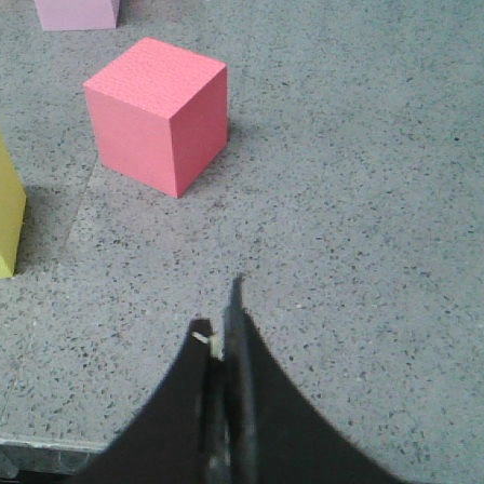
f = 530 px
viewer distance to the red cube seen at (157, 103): 28.9 cm
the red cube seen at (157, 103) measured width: 9.6 cm
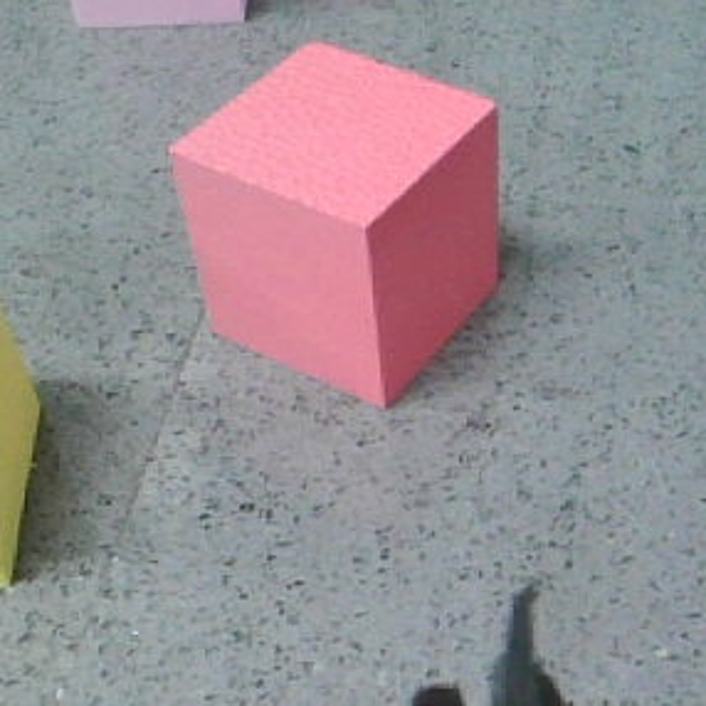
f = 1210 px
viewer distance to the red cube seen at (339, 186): 29.1 cm
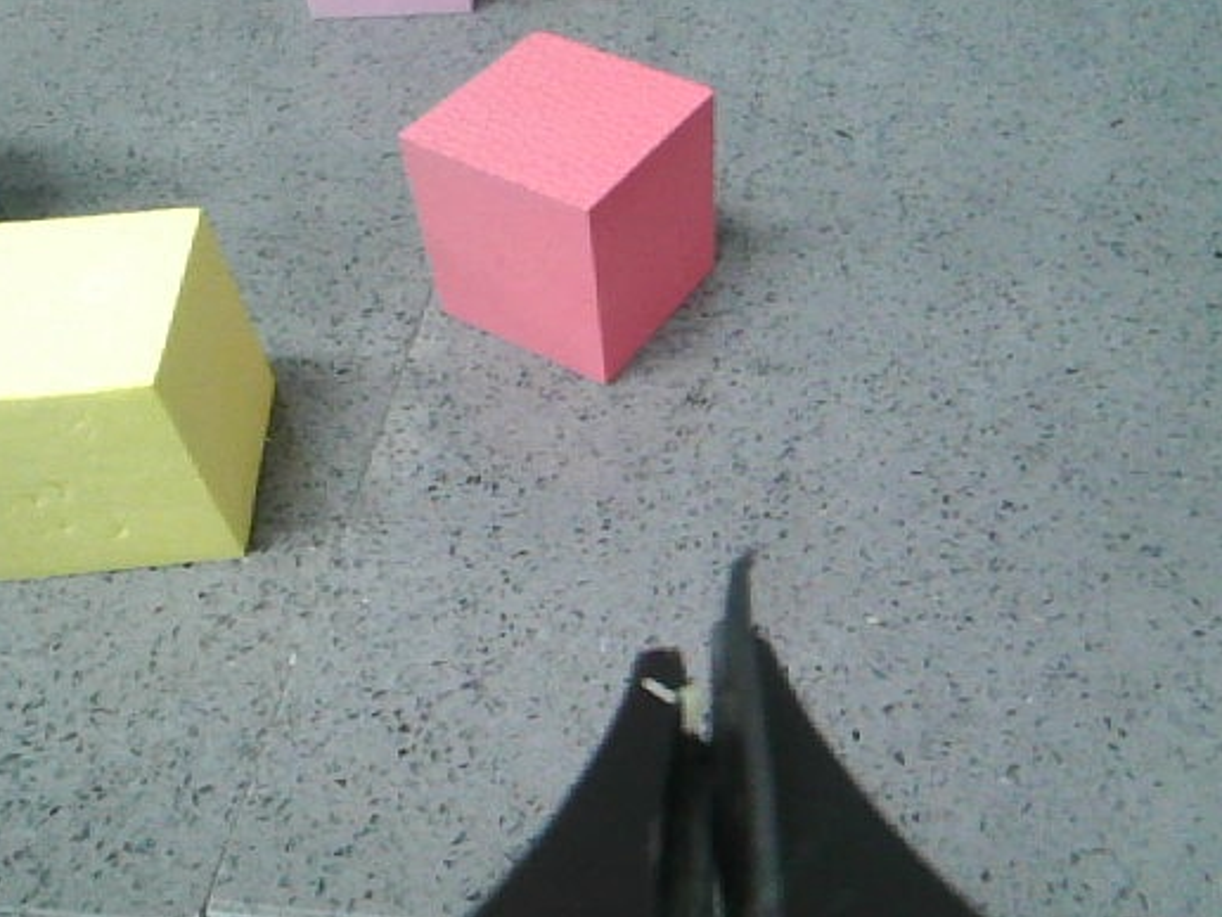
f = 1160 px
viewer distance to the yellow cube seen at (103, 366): 24.6 cm
